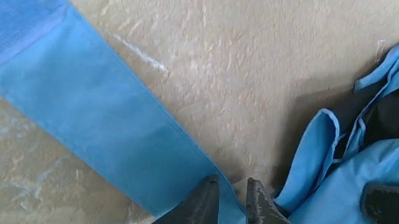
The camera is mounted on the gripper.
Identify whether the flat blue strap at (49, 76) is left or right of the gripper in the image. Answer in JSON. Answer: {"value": "left"}
